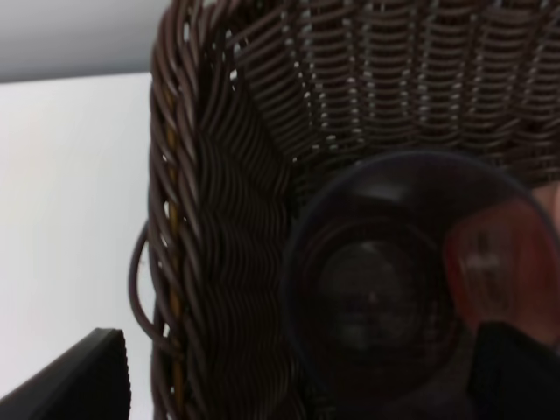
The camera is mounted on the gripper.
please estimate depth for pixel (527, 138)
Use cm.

The depth is 22 centimeters.

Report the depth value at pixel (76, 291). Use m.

That's 0.23 meters.

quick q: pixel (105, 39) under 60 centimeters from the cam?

Yep.

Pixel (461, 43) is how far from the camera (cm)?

19 centimeters, roughly.

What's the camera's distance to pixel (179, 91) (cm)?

Maybe 15 centimeters.

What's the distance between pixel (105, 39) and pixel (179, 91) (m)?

I get 0.13 meters.

